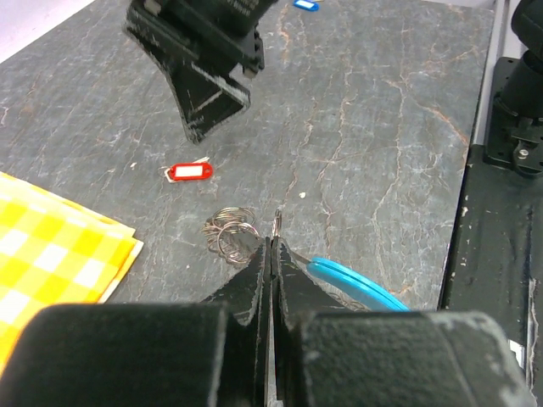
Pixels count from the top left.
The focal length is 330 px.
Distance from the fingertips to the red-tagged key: 9.9 inches.
